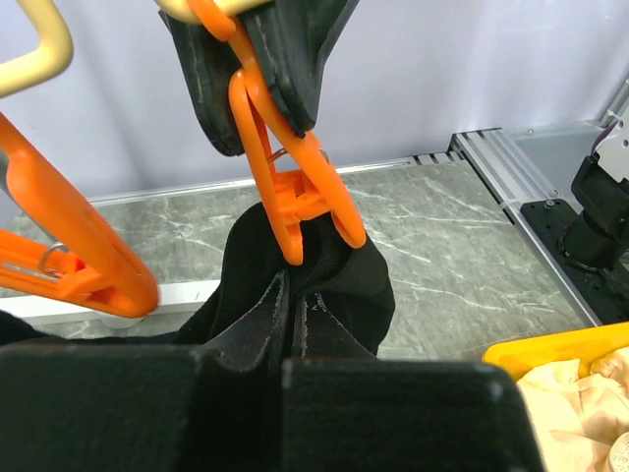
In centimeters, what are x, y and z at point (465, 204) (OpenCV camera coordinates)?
(22.4, -5.1, 56.6)

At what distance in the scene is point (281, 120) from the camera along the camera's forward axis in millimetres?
77

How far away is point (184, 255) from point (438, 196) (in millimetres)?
376

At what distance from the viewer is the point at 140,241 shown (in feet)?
1.721

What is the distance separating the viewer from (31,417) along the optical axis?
0.030 metres

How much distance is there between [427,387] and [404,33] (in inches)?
23.27

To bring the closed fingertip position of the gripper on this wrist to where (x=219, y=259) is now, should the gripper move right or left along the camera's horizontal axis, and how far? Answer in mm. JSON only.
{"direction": "left", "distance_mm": 116}

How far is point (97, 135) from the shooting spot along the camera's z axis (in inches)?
21.74

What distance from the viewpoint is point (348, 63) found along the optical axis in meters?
0.544

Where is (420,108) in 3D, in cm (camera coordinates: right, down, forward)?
(17.4, -21.1, 62.5)

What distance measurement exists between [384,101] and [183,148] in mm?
323

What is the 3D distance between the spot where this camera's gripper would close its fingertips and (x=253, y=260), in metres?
0.021

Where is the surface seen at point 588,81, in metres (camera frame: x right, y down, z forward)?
(0.470, -0.269, 0.649)

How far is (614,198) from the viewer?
388 millimetres

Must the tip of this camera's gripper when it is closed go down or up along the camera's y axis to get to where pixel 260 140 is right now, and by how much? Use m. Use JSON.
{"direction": "up", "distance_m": 0.039}

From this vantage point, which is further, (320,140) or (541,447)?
(320,140)

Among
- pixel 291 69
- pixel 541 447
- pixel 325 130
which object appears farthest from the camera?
pixel 325 130

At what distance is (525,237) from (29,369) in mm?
581

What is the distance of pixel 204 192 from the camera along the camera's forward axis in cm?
59.1

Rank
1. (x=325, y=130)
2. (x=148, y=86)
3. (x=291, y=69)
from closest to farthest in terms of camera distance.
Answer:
(x=291, y=69), (x=148, y=86), (x=325, y=130)

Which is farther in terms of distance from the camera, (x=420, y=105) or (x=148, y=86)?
(x=420, y=105)

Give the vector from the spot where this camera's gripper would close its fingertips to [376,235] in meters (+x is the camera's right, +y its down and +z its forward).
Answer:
(0.093, -0.022, 0.377)

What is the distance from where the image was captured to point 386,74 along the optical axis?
0.569 m

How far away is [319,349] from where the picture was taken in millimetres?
79

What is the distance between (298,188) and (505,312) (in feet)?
1.366

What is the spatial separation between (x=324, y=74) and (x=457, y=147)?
27.7 centimetres
